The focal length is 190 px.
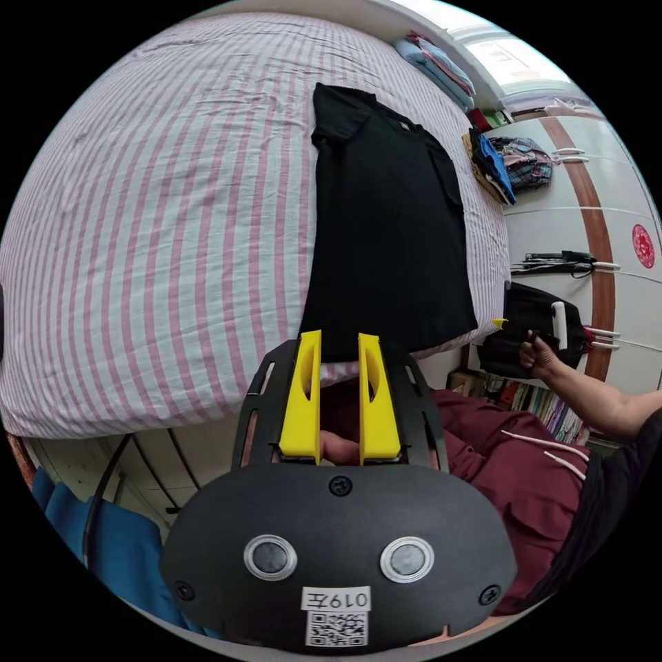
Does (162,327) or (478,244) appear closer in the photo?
(162,327)

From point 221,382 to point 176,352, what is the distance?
73mm

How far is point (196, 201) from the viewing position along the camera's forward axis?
0.610 ft

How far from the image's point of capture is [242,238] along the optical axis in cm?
22.8

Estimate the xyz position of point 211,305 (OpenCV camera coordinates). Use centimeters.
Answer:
(-15.6, -3.8, 21.6)

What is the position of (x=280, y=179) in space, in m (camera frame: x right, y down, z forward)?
(-0.082, -0.238, 0.234)

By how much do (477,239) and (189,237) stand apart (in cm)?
82.3

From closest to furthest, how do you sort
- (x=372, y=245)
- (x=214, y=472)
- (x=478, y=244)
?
(x=372, y=245), (x=478, y=244), (x=214, y=472)

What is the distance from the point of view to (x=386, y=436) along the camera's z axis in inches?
2.60

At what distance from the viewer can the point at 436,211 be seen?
40.2cm

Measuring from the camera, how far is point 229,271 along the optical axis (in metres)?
0.225

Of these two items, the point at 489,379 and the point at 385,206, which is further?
the point at 489,379

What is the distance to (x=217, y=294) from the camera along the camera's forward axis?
0.219 meters

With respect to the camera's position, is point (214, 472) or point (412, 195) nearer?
point (412, 195)

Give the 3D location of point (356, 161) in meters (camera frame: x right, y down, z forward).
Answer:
(0.043, -0.326, 0.276)

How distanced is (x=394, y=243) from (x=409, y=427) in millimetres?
357

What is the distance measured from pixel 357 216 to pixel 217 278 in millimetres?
246

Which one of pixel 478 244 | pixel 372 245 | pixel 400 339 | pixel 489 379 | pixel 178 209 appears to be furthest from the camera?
pixel 489 379

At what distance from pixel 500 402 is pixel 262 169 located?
7.913ft

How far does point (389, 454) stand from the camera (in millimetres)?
61

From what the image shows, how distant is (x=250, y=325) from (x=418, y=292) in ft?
1.079

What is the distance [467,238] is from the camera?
0.503 meters

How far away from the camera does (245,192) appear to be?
215mm
